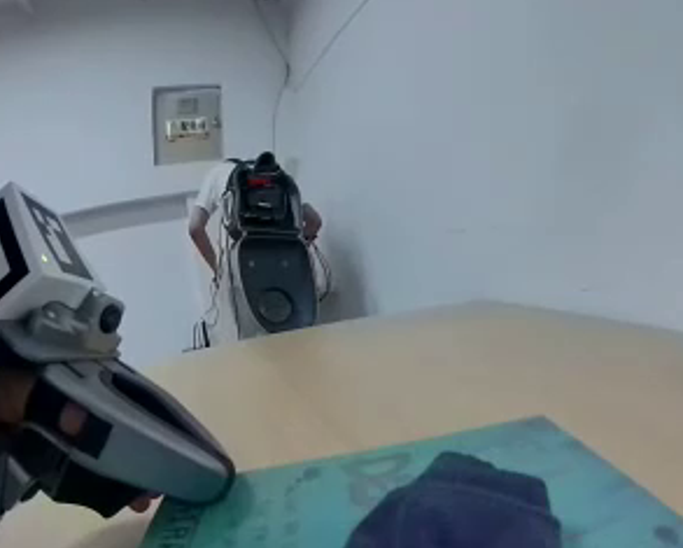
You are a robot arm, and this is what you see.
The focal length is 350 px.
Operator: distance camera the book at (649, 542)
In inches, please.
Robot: About 3.1 in
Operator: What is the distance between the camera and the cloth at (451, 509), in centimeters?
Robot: About 9.7 cm
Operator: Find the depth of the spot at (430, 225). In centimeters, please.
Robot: About 132.3 cm
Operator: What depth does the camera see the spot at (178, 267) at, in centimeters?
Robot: About 258.8 cm
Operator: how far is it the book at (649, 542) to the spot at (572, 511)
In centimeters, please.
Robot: About 3.8 cm
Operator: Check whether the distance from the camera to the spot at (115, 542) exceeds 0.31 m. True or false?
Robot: False
